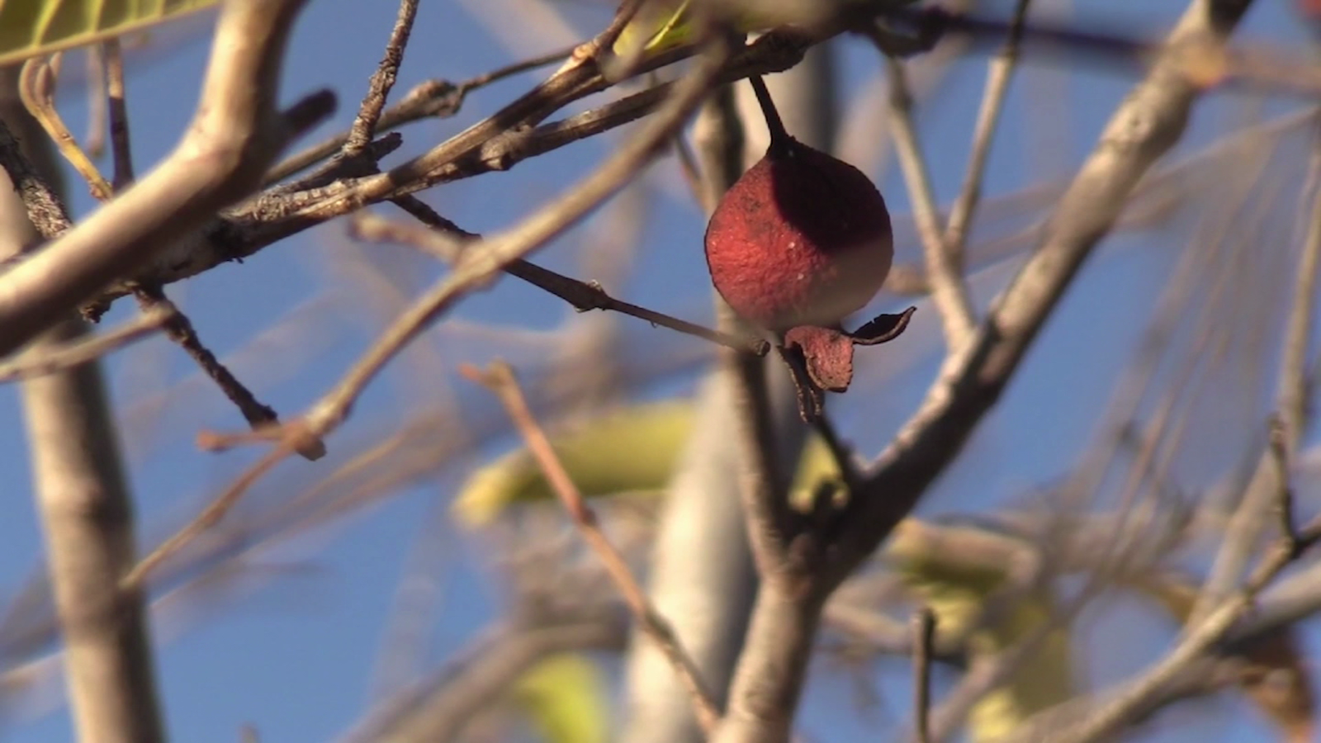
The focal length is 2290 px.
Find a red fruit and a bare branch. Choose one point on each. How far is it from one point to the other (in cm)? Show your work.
Red fruit: at (805, 255), depth: about 47.8 cm
Bare branch: at (547, 281), depth: about 48.4 cm
Offset in the image plane: about 5.4 cm
Depth offset = 48.4 - 47.8 = 0.6 cm
Total distance = sqrt(offset in the image plane^2 + depth offset^2) = sqrt(5.4^2 + 0.6^2) = 5.4 cm
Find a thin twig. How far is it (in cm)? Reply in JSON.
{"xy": [452, 295], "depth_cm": 42.3}
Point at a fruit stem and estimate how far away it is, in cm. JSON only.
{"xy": [770, 115], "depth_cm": 49.1}
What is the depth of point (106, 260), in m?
0.382
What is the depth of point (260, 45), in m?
0.373
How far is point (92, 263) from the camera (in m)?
0.382
